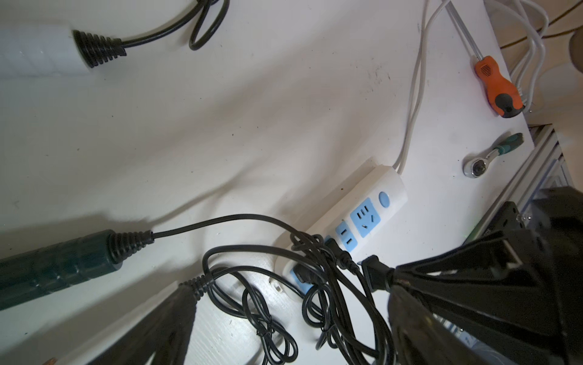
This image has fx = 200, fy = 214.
Prompt: What's the straight-line gap from fingertip to the power strip at pixel <365, 209>? (in m) Return JSON.
Response: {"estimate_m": 0.171}

